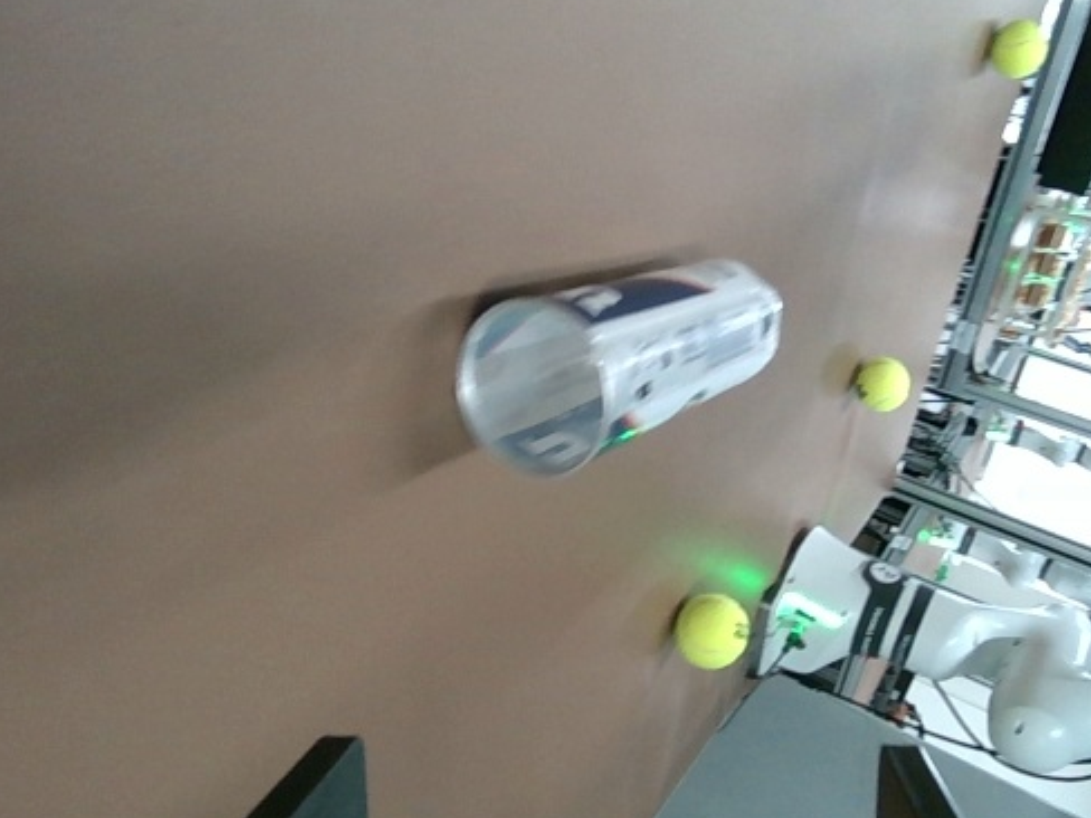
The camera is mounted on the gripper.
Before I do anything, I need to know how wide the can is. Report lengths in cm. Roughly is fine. 7 centimetres
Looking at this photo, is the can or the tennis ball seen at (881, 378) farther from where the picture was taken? the tennis ball
